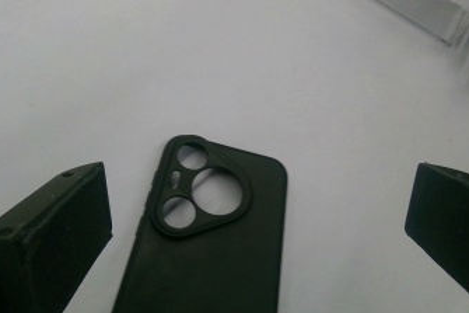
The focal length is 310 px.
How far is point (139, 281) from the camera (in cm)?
14.3
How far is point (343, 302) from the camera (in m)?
0.17
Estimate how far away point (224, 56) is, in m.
0.24
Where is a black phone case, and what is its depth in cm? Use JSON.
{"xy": [199, 287], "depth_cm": 14.7}
